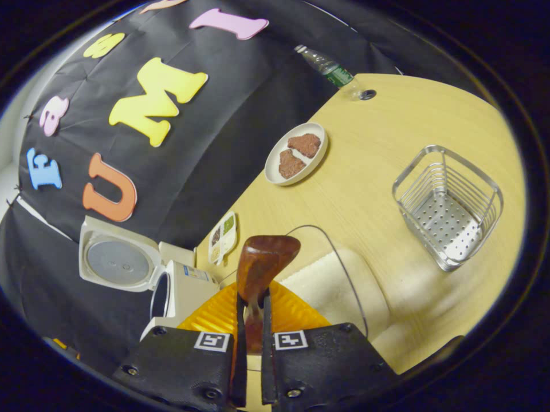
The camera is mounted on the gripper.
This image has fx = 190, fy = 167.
The spoon located at (264,263) has a depth from the camera of 3.4 inches.
The distance from the cooker located at (180,292) to point (336,222) is 12.2 inches.
From the camera's viewpoint, the farther of point (336,222) and point (242,214) is point (242,214).
